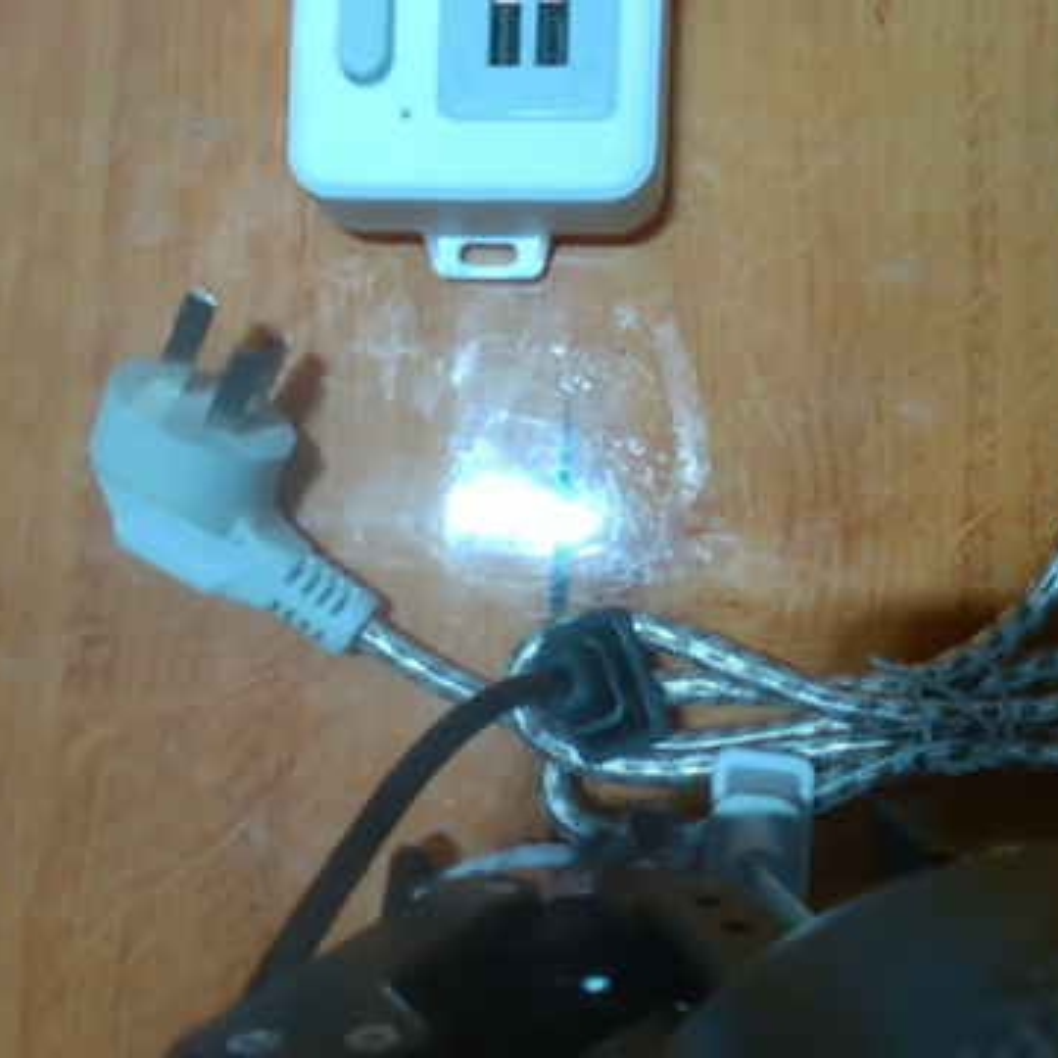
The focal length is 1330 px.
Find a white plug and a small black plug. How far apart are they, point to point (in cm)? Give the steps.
White plug: at (189, 445), depth ~ 24.9 cm
Small black plug: at (612, 718), depth ~ 23.2 cm
Difference across the image ~ 9.2 cm
Depth difference = 24.9 - 23.2 = 1.7 cm
Distance = sqrt(difference across the image**2 + depth difference**2) = sqrt(9.2**2 + 1.7**2) = 9.4 cm
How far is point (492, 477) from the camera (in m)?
0.277
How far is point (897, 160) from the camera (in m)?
0.270
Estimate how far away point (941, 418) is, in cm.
26.9
